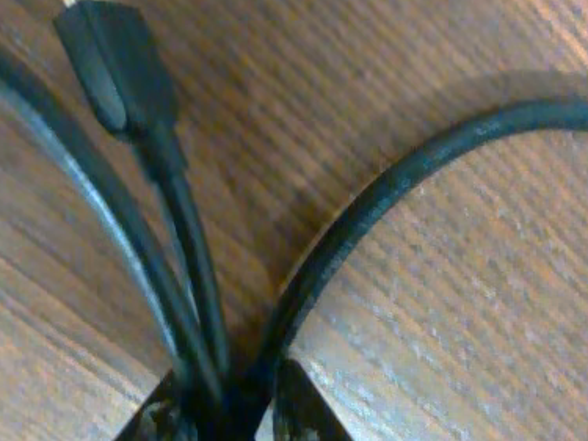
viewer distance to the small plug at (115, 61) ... 0.078 m
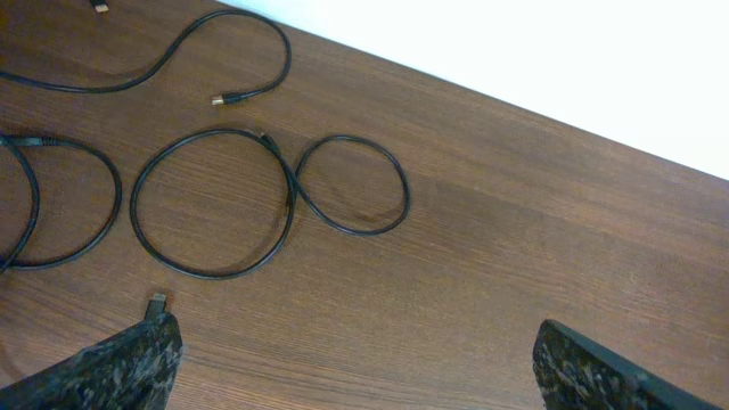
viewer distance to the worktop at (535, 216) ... 0.480 m
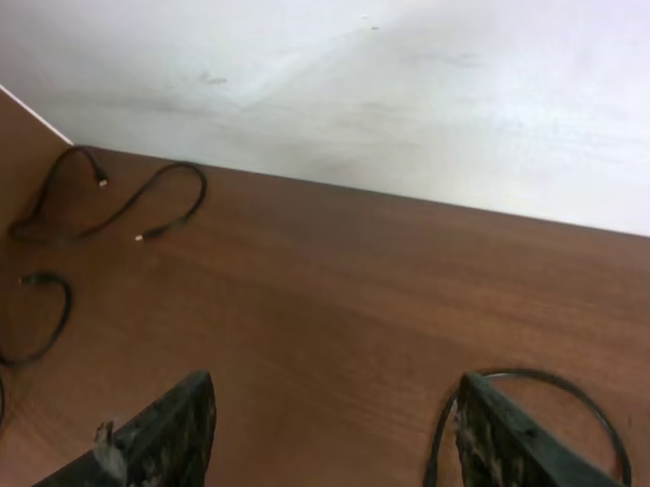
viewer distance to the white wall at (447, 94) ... 0.356 m
